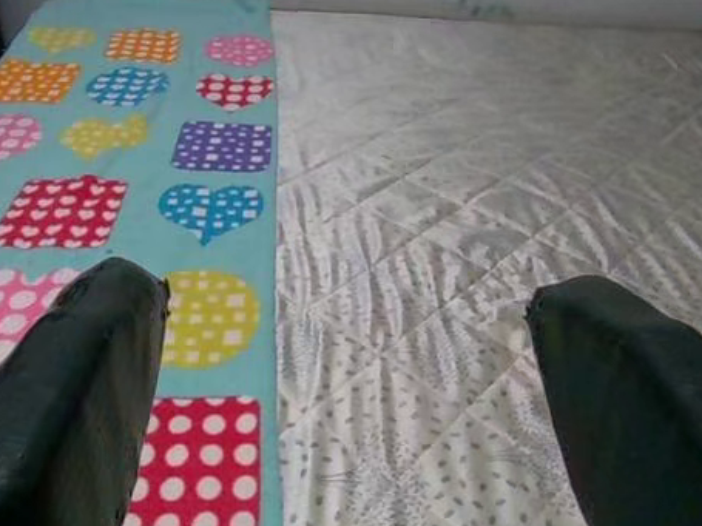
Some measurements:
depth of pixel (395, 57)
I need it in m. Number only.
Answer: 1.160
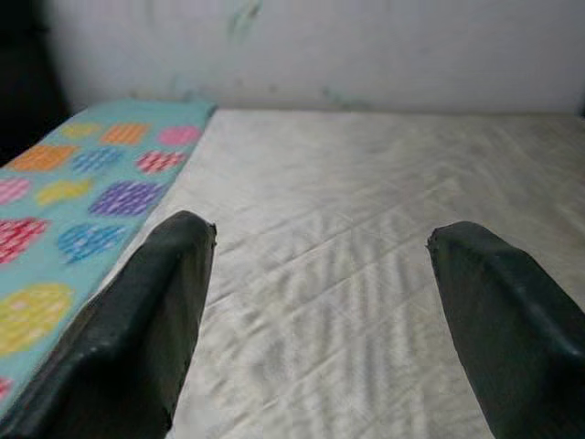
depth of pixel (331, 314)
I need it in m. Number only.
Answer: 0.570
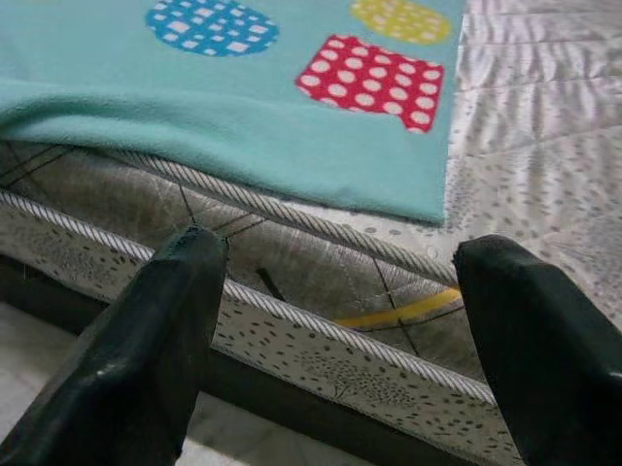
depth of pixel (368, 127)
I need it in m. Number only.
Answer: 0.337
